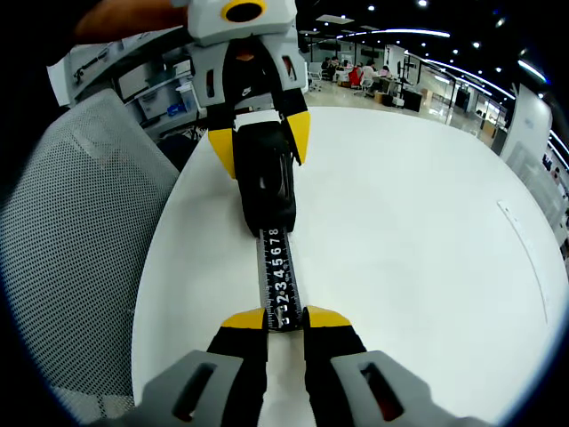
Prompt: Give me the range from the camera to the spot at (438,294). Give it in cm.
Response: I'd say 11.9cm.

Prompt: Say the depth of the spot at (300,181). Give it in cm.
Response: That's 22.8cm.

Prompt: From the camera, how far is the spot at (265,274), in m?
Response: It's 0.133m away.

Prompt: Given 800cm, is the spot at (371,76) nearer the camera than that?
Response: Yep

